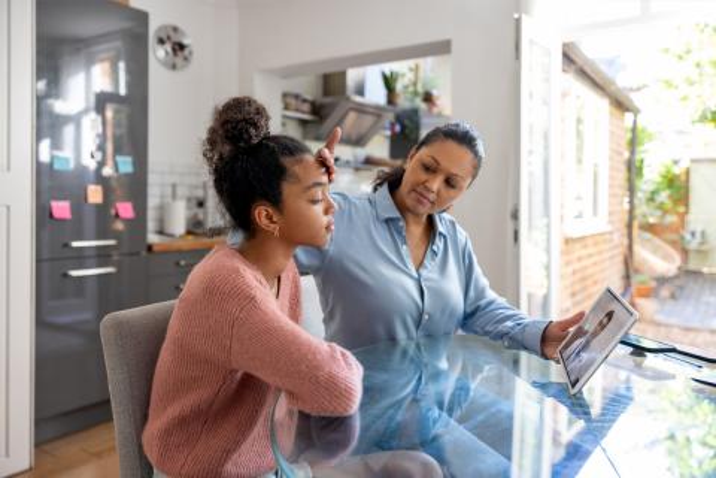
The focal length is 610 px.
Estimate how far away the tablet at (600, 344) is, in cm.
133.7
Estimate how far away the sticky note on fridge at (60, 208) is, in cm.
298.6
